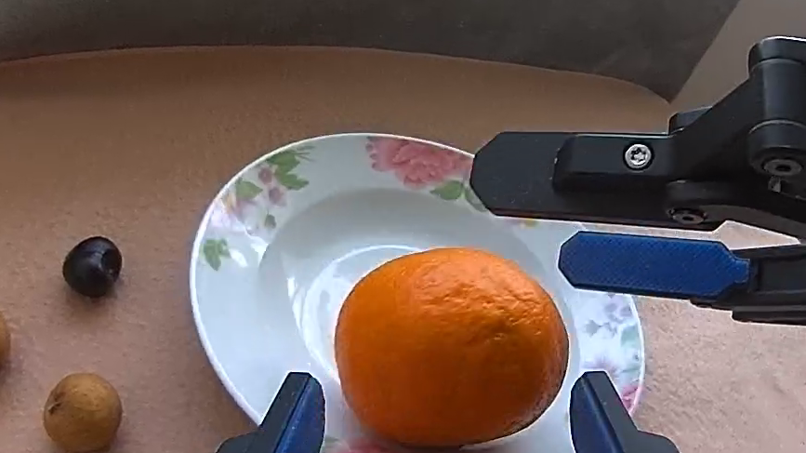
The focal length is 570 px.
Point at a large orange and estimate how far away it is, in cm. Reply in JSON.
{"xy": [451, 351], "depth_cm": 14.2}
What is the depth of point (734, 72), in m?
0.536
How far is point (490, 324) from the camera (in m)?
0.144
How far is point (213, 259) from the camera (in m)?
0.189
